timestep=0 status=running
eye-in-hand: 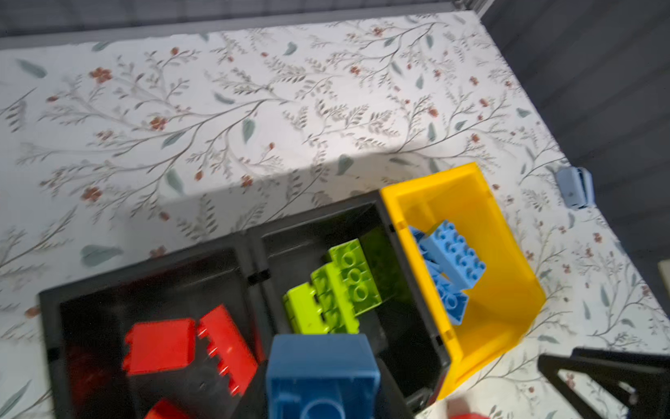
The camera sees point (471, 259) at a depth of 286 mm.
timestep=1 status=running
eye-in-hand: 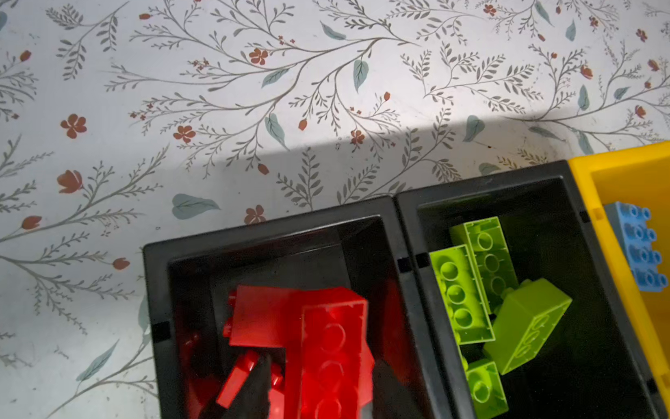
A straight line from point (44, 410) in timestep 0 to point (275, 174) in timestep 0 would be 256 mm long.
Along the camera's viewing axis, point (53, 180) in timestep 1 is 175 mm out.
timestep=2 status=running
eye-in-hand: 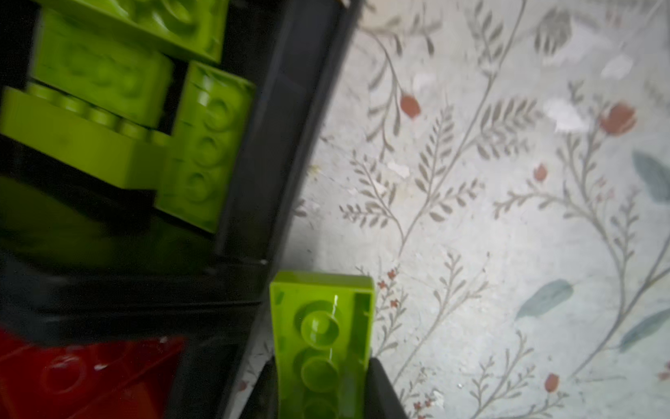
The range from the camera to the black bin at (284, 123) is 93 mm.
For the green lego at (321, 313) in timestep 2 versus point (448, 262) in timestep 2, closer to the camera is the green lego at (321, 313) in timestep 2.
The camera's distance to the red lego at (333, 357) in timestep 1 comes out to 135 mm.
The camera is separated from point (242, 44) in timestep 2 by 129 mm.
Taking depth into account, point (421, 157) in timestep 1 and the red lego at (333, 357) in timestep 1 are 177 mm apart.
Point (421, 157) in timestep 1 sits 249 mm from the camera.
